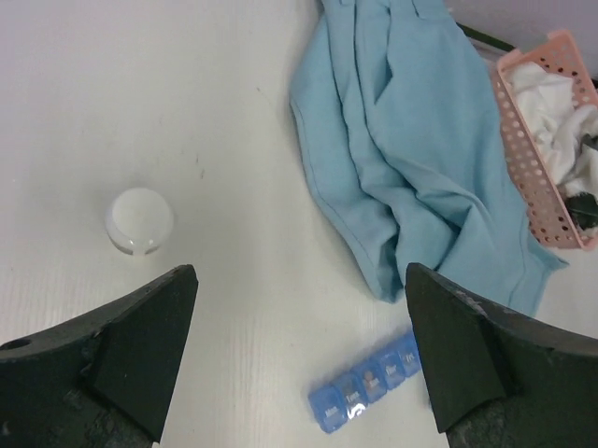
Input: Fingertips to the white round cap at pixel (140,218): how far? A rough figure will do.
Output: The gap is 16 cm.
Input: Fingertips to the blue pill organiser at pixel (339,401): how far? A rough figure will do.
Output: The gap is 29 cm.
